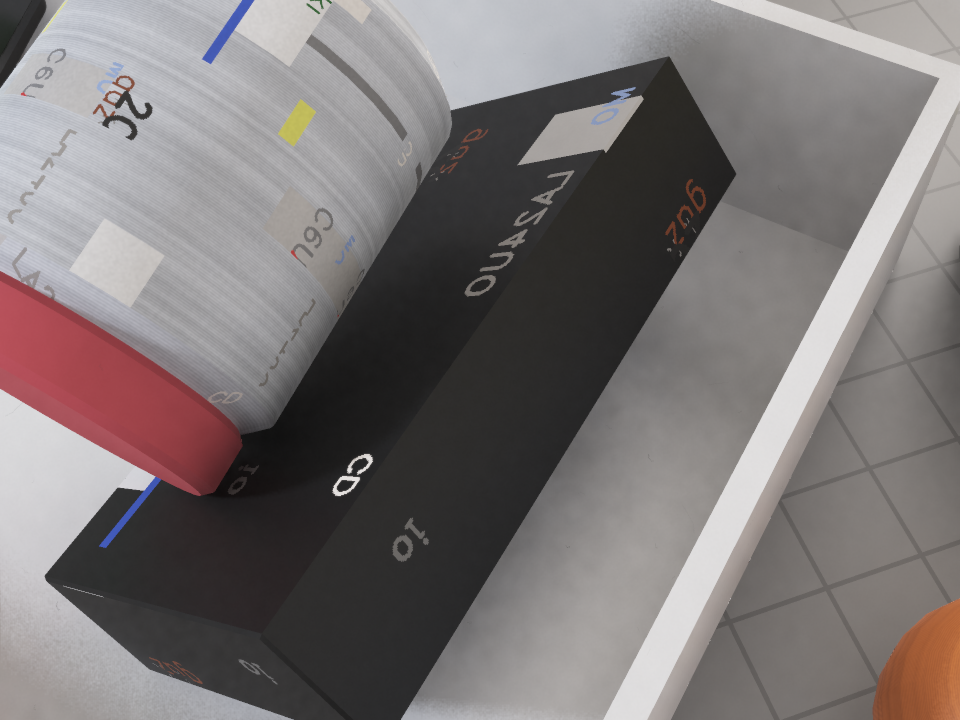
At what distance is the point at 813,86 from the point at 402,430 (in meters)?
0.16

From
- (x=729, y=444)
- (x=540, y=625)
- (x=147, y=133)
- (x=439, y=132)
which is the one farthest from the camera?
(x=729, y=444)

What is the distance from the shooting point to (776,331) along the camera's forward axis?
0.35 m

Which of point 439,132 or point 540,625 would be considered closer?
point 439,132

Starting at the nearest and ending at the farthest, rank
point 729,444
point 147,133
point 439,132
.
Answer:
point 147,133
point 439,132
point 729,444

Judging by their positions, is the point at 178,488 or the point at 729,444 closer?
the point at 178,488

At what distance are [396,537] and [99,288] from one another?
7.2 centimetres

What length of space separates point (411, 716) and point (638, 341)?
12.4 centimetres

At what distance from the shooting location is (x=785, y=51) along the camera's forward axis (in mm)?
326

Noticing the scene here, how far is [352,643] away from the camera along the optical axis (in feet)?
0.76

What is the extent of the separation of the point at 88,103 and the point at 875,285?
0.19m

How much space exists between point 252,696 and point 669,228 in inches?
5.63

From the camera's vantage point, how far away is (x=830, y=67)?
1.057 feet

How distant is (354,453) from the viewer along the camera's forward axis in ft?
0.80

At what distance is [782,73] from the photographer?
1.089 feet

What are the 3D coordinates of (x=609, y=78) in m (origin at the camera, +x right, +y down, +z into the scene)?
(0.032, -0.070, 0.307)

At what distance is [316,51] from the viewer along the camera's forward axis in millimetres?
235

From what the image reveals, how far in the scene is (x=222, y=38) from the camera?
229 millimetres

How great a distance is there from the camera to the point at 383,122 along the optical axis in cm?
24.6

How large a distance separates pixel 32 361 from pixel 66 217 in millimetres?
26

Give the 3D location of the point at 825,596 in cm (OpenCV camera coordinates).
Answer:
(8.7, 6.0, 31.1)

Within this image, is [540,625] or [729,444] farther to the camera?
[729,444]

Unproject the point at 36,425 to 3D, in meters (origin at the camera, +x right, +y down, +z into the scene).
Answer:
(-0.123, 0.018, 0.341)
